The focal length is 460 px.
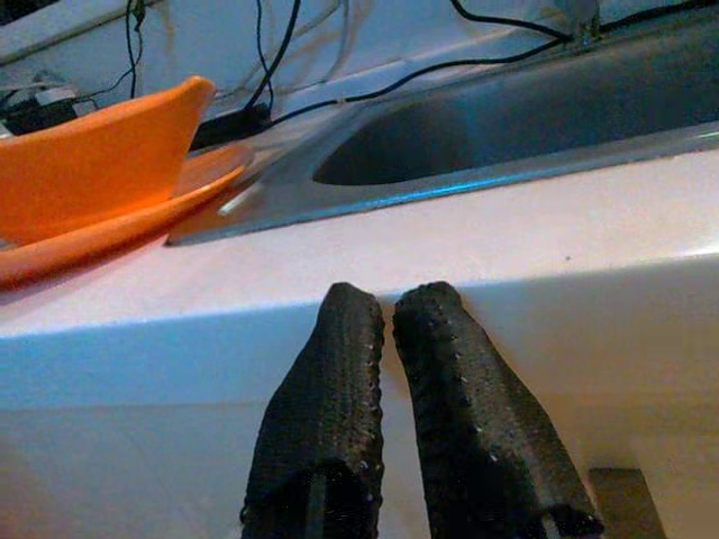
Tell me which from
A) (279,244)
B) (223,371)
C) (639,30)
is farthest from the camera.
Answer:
(639,30)

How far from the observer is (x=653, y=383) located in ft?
0.365

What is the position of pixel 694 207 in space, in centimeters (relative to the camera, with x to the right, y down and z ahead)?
(8.5, -1.5, 11.4)

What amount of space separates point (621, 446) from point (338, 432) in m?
0.105

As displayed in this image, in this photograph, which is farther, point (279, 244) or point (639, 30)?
point (639, 30)

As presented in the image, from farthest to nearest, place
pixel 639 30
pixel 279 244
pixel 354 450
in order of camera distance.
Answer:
pixel 639 30 > pixel 279 244 > pixel 354 450

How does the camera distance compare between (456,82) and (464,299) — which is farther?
(456,82)

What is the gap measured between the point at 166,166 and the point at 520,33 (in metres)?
0.443

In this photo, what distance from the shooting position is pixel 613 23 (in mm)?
494

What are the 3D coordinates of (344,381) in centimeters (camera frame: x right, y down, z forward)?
(-0.2, 1.8, 7.0)

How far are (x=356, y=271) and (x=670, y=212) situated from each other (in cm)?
8.5

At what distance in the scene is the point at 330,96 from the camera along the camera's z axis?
0.598 meters

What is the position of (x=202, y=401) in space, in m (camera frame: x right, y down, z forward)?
(-0.054, 0.047, 0.158)

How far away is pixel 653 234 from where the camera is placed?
0.109 metres

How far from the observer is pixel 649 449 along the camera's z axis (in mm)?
125

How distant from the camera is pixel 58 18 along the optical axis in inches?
25.31

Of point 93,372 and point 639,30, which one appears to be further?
point 639,30

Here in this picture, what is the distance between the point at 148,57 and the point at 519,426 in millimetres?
725

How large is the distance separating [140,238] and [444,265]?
0.549ft

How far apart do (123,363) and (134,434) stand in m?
0.041

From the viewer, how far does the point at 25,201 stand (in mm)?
216

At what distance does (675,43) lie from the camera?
42.0 cm

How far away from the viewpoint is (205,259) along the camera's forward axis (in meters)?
0.189
